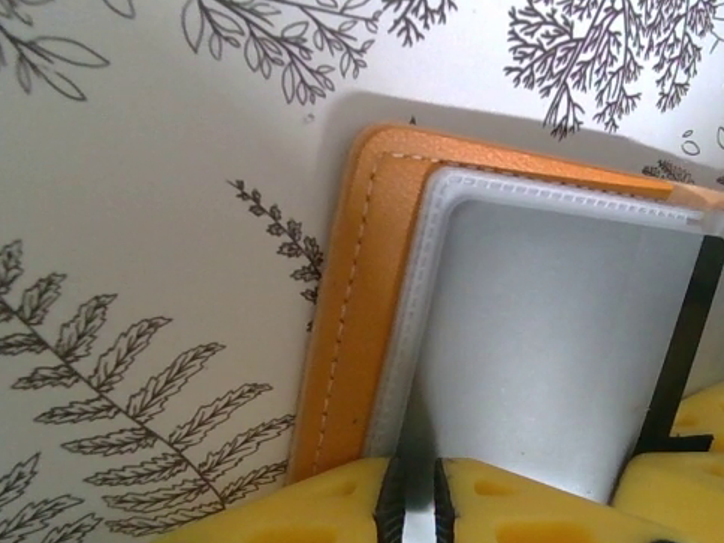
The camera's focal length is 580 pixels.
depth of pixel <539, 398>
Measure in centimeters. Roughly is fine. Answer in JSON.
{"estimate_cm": 10}
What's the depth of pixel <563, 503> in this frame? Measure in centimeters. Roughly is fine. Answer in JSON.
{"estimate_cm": 7}
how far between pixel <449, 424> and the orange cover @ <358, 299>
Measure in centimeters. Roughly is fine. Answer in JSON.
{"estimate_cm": 3}
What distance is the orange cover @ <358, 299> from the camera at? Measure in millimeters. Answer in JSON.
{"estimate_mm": 81}
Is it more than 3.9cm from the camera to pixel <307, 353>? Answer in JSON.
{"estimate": true}
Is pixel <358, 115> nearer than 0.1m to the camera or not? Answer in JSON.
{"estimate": true}
